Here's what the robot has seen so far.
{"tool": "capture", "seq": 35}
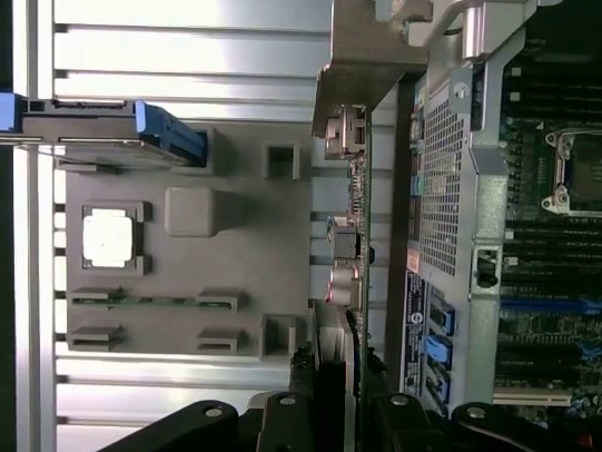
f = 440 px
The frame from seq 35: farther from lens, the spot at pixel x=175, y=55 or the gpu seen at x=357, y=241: the spot at pixel x=175, y=55
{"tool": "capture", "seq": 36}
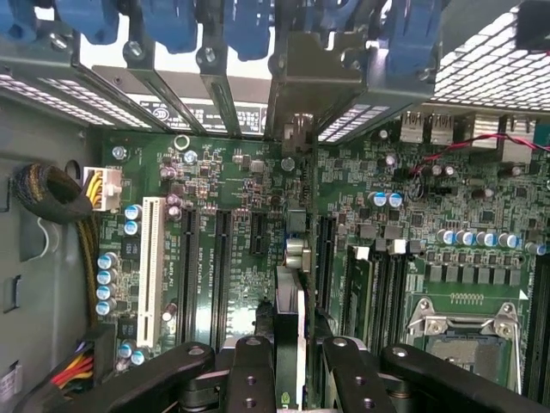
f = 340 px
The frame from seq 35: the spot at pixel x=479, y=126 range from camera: 24.0 cm
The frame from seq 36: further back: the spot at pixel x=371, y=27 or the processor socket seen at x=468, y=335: the processor socket seen at x=468, y=335
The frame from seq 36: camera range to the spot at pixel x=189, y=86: 11.0 cm
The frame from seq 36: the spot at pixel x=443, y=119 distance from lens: 19.0 cm
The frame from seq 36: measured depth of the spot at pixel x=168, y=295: 20.3 cm
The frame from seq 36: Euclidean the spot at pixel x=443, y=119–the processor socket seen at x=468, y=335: 13.7 cm
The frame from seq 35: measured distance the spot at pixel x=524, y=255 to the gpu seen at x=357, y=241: 28.8 cm
